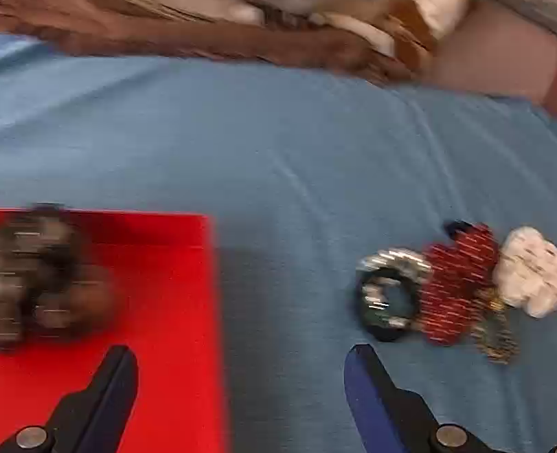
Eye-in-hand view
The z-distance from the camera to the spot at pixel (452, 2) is 42cm.
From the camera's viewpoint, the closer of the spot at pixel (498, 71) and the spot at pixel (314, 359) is the spot at pixel (314, 359).
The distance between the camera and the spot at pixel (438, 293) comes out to 29cm.
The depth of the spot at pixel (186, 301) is 27cm.
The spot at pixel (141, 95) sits 40cm from the camera.
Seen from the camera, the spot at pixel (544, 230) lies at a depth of 41cm.
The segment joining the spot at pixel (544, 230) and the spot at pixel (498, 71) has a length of 29cm.
